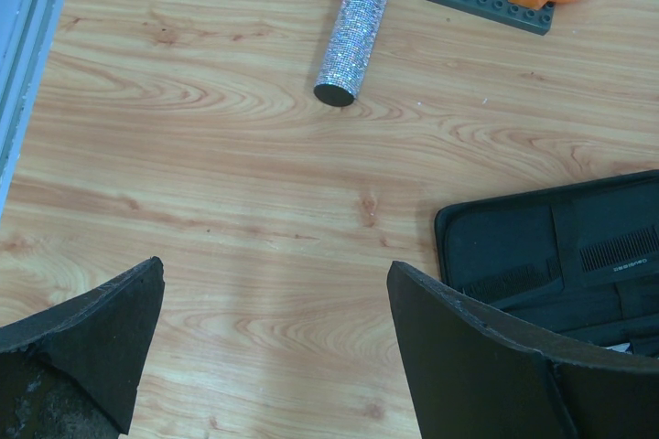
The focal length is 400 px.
Must the jaws be moved left so they line up with the grey cylinder at pixel (351, 43)? Reply YES or NO.
NO
What forward distance along the approach axis separates the fingertips from the grey cylinder at pixel (351, 43)? (Unit: cm)
~26 cm
